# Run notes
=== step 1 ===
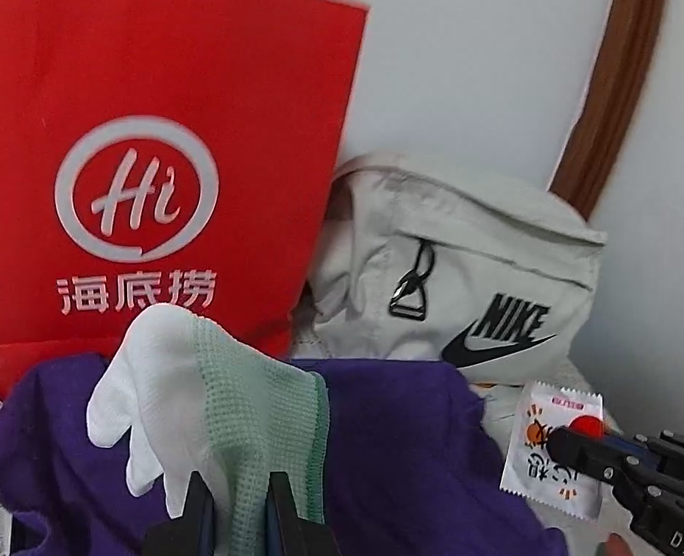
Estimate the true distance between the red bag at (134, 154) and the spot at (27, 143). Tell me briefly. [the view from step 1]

Roughly 0.054 metres.

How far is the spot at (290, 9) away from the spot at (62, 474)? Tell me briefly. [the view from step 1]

About 0.285 metres apart.

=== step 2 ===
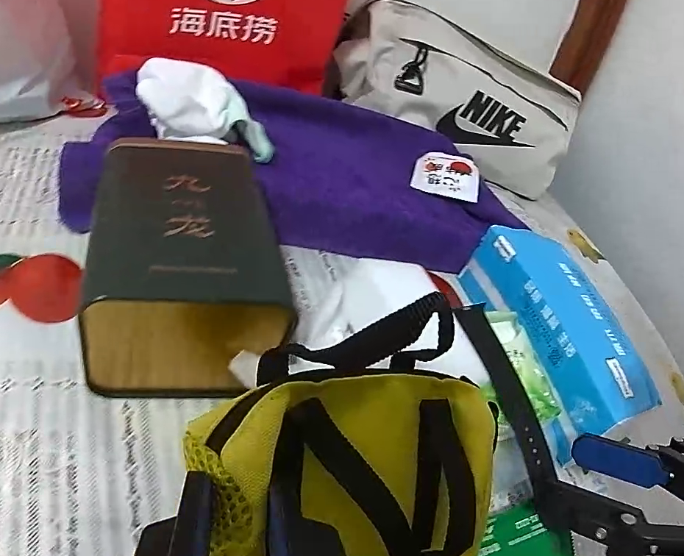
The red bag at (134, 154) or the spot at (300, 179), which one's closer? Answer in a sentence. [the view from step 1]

It looks like the red bag at (134, 154) is nearer.

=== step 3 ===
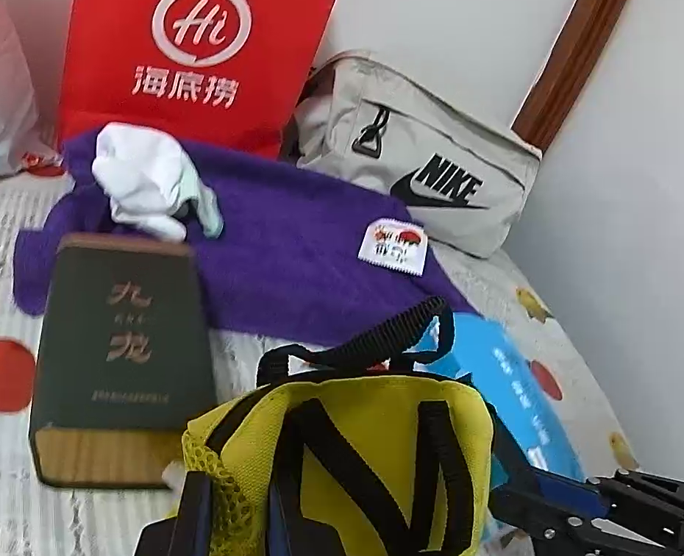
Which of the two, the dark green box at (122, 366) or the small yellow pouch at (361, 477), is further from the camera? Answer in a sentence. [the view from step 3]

The dark green box is further.

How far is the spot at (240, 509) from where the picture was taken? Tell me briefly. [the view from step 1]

Close to 0.104 metres.

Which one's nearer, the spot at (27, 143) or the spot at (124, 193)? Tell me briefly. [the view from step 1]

The spot at (27, 143), it seems.

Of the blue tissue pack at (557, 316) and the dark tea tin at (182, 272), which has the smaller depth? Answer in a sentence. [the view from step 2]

Pretty sure it's the dark tea tin.

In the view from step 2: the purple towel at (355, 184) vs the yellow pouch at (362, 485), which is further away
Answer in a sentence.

The purple towel, it's more distant.

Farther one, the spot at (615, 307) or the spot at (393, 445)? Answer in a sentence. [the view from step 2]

The spot at (615, 307) is further away.

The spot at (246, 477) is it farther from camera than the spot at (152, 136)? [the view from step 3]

no

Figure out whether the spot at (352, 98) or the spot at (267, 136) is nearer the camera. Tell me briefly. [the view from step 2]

The spot at (267, 136), by the look of it.

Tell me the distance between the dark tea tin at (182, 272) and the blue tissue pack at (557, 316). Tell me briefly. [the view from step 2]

Around 0.217 metres.

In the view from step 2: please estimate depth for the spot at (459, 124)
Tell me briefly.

0.491 metres, roughly.

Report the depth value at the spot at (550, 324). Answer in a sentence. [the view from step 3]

I'd say 0.583 metres.

